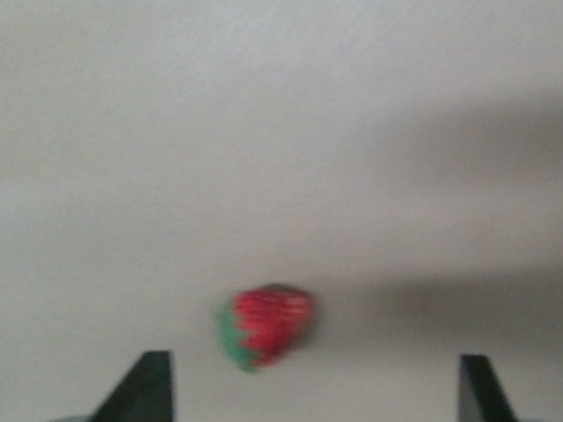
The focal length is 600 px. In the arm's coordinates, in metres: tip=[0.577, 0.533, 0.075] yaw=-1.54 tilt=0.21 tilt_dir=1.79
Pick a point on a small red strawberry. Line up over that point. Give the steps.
Small red strawberry: pixel (266, 319)
Where the gripper would land: (371, 278)
Offset right in the picture ≈ -0.039 m
Offset up in the picture ≈ -0.015 m
Picture right, in the arm's axes = (cos(yaw), sin(yaw)) = (cos(-1.54), sin(-1.54)) = (0.031, -1.000)
Picture up, in the arm's axes = (-sin(yaw), cos(yaw)) = (1.000, 0.031)
Move = offset right × picture right + offset up × picture up = -0.039 × (0.031, -1.000) + (-0.015) × (1.000, 0.031) = (-0.016, 0.039) m
New position = tip + move = (0.577, 0.533) + (-0.016, 0.039) = (0.561, 0.572) m
Distance to move = √((-0.016)² + 0.039²) = 0.042 m
Lined up to begin with (within 0.02 m)? 0.042 ≥ 0.02, so no
